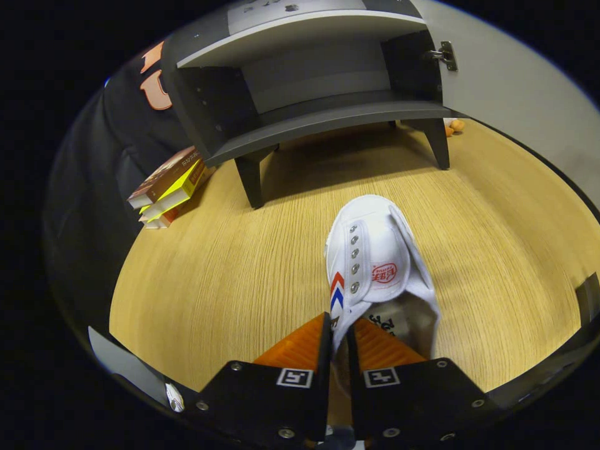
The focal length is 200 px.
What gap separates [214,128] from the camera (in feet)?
0.925

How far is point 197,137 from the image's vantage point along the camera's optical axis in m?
0.243

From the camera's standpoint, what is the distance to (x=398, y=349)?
3.17 inches

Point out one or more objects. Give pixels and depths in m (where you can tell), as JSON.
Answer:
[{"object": "dark shoe cabinet", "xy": [309, 82], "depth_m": 0.422}, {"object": "metal hinge", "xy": [445, 55]}, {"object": "white shoe", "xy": [375, 266]}, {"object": "wooden worktop", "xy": [215, 280], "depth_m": 0.280}]

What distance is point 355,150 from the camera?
40.1 cm

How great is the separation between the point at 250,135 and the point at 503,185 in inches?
16.93

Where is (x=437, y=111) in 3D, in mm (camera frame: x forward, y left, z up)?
(201, -185, 194)

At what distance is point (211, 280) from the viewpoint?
0.284 meters

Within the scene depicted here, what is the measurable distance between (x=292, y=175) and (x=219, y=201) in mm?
179

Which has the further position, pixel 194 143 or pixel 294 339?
pixel 194 143

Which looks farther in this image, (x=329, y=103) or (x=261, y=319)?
(x=329, y=103)

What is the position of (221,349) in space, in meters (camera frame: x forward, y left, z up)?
(0.199, 0.109, -0.174)

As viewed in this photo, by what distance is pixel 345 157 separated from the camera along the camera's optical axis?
39.0 cm

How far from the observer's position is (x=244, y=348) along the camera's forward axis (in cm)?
19.3

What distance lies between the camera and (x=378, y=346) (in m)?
0.087

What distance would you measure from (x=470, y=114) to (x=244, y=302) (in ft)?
1.304

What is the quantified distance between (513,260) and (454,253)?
3.38 inches

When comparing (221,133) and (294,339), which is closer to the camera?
(294,339)
